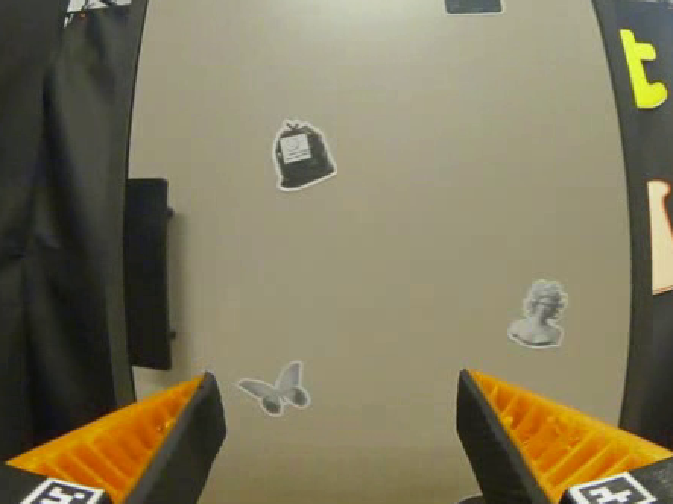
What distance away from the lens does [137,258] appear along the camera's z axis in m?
0.300

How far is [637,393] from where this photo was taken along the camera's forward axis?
0.941ft

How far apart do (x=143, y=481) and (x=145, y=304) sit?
21.6cm

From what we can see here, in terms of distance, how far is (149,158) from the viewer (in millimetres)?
329

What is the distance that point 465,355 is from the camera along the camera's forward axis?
0.307 meters

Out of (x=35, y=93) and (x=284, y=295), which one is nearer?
(x=284, y=295)

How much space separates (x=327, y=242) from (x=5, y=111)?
4.396 feet

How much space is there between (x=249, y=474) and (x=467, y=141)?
1.031ft

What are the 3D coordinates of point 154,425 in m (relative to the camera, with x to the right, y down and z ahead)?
(-0.053, 0.062, 0.131)

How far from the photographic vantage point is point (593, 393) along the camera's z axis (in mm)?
293

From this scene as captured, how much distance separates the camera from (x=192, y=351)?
0.330 m

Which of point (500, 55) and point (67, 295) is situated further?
point (67, 295)

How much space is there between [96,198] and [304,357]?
110.1 centimetres

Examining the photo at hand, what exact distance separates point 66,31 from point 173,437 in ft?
5.139

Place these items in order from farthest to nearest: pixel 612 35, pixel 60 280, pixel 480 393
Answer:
pixel 60 280, pixel 612 35, pixel 480 393

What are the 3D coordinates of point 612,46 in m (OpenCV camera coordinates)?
(0.202, -0.158, 0.278)

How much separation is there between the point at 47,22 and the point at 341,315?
5.167 ft

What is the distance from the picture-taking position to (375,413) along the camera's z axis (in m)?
0.317

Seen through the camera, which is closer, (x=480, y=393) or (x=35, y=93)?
(x=480, y=393)

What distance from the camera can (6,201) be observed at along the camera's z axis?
111.9 centimetres

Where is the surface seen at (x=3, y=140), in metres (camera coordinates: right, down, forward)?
(-0.965, -0.312, 1.126)

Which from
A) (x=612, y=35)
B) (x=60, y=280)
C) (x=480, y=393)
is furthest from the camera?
(x=60, y=280)

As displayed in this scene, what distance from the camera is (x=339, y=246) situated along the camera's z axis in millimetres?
315
